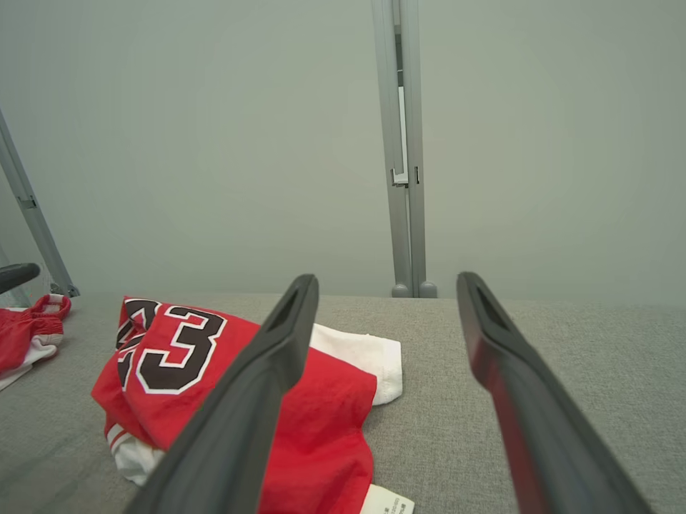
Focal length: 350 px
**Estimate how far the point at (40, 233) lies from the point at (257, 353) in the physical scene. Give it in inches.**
44.6 inches

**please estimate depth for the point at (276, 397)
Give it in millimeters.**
80 millimeters

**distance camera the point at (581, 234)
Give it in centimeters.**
61.8 centimeters

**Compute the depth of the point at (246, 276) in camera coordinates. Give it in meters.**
0.854 meters

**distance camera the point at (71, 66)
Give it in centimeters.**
75.5 centimeters

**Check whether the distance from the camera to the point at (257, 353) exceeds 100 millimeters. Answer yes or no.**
no

